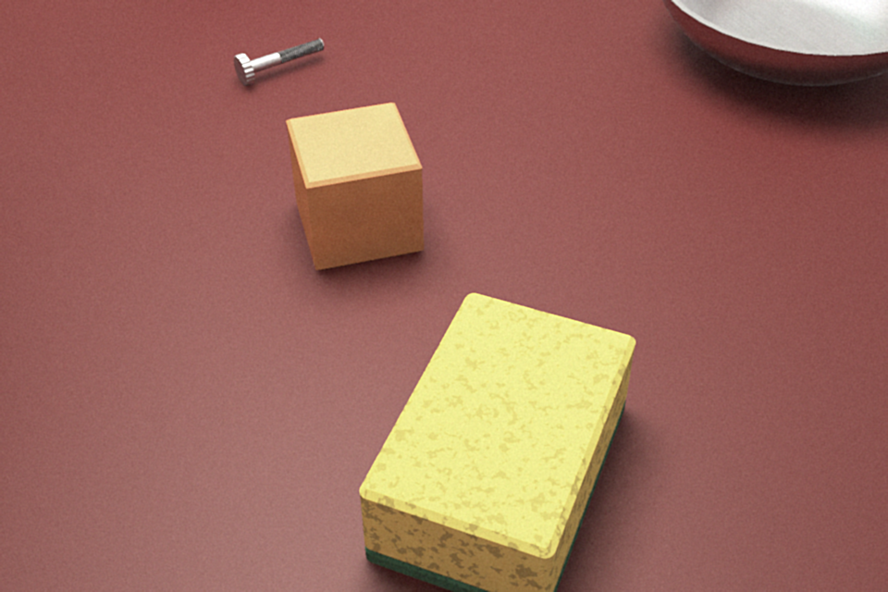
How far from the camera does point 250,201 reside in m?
0.47

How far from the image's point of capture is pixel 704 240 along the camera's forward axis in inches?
17.81

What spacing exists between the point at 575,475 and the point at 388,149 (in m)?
0.16

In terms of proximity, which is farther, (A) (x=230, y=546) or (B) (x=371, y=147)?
(B) (x=371, y=147)

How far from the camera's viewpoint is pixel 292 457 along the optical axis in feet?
1.23

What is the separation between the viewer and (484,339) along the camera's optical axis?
36.4cm

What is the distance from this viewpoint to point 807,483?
36.7 centimetres

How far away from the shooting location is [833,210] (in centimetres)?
46.5

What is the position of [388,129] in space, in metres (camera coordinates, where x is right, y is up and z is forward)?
(-0.021, 0.064, 0.434)

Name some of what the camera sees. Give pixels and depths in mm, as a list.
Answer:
- block (356, 185): 416 mm
- bolt (272, 60): 531 mm

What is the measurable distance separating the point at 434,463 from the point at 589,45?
0.29 metres

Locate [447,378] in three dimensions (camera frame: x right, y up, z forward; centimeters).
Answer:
(0.1, -2.6, 35.2)

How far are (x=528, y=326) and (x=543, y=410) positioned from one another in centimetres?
3.5

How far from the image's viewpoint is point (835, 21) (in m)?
0.56

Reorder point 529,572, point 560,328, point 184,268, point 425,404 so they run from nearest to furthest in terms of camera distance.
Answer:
point 529,572, point 425,404, point 560,328, point 184,268

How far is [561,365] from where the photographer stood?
14.02 inches

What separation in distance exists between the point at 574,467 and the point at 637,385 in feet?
0.26

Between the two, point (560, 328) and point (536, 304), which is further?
point (536, 304)
